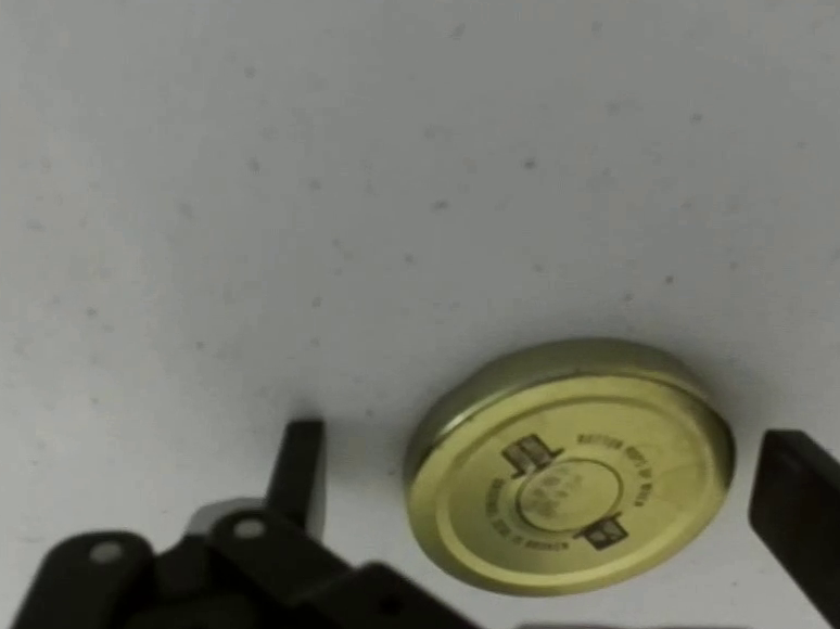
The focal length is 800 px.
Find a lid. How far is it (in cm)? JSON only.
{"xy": [571, 452], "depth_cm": 15.5}
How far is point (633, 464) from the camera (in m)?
0.16
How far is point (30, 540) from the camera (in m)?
0.17
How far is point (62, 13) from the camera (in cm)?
10.6
